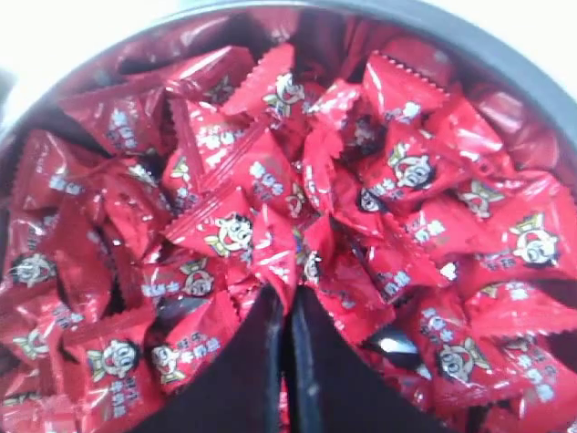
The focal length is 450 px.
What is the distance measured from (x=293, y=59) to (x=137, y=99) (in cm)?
5.3

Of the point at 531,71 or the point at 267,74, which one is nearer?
the point at 531,71

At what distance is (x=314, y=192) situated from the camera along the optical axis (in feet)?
0.48

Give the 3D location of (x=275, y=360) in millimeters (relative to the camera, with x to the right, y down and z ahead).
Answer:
(-2, 26, 84)

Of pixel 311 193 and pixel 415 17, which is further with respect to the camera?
pixel 311 193

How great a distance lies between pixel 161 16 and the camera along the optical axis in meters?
0.14

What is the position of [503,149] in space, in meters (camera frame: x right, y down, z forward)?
(0.068, -0.021, 0.142)

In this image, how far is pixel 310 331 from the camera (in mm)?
92

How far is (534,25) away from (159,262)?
15.5 cm

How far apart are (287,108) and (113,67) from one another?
0.06m

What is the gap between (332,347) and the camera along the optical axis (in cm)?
8.6

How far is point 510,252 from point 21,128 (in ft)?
0.53

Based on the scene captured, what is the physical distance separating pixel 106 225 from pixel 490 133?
0.13m

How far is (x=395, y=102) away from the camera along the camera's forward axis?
0.14 metres

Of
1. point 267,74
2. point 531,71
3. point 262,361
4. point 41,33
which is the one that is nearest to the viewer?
point 262,361

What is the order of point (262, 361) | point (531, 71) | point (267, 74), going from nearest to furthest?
point (262, 361) < point (531, 71) < point (267, 74)

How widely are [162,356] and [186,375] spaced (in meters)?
0.01

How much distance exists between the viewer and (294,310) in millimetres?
101

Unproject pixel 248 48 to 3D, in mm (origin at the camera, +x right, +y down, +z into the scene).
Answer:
(-13, -56, 149)

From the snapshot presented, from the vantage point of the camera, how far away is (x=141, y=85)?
0.14 m

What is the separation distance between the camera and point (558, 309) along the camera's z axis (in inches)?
5.18

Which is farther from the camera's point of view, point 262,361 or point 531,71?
point 531,71

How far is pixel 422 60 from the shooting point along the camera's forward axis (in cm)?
13.8
